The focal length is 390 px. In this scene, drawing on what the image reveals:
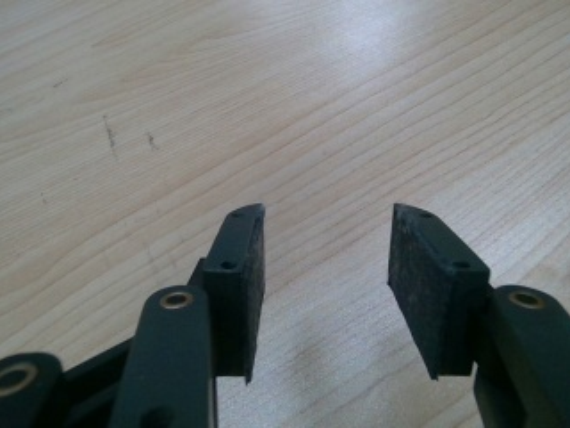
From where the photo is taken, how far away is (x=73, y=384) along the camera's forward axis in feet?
0.20

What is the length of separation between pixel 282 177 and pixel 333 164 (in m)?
0.03

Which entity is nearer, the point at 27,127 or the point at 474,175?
the point at 474,175

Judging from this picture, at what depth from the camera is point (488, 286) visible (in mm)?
72

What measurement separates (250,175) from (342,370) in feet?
0.32

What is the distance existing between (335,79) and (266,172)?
0.231 ft

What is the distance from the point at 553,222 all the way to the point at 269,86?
15.3 centimetres

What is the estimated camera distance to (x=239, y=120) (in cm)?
20.9

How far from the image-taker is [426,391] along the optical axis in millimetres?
127

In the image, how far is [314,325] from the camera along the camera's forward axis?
145 millimetres

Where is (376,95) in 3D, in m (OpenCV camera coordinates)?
(0.048, -0.062, 0.201)

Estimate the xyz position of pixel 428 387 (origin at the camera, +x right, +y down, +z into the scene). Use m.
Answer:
(0.048, 0.058, 0.127)

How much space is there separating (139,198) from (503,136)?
0.17 m

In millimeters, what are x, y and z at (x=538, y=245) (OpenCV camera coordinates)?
(97, 12, 146)

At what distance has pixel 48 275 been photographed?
17.8cm

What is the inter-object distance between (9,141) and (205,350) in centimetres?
24.2

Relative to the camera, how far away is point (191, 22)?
0.27 m

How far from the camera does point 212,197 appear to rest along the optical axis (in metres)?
0.18

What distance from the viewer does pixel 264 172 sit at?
188 millimetres

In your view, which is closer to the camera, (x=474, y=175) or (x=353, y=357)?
(x=353, y=357)

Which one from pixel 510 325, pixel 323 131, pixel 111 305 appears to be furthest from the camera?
pixel 323 131

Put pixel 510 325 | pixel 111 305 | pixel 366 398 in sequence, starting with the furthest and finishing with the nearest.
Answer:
pixel 111 305 > pixel 366 398 > pixel 510 325
